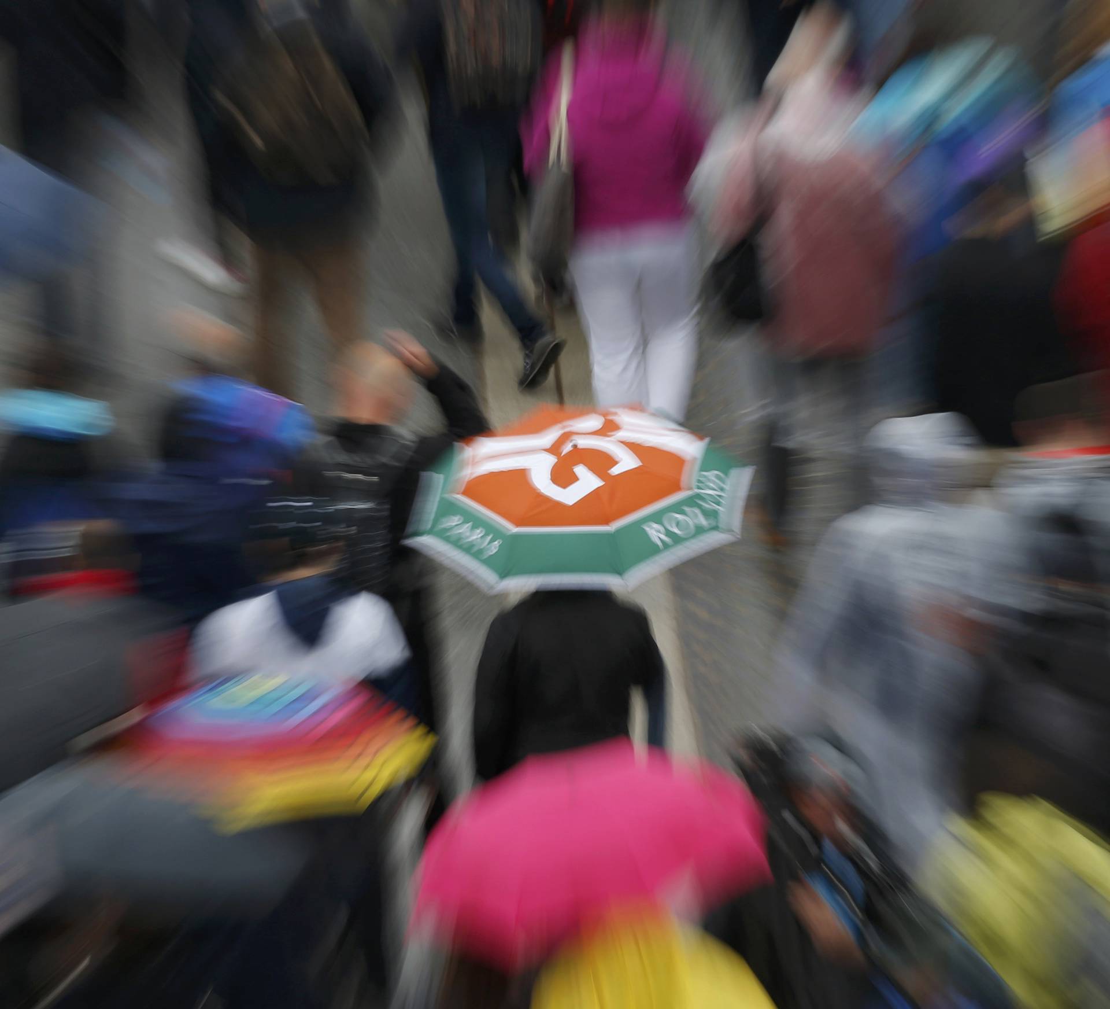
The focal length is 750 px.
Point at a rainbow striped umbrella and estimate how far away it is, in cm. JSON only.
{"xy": [277, 750], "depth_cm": 199.4}
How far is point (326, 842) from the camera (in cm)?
191.4
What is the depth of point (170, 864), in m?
1.74
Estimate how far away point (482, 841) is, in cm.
162.6
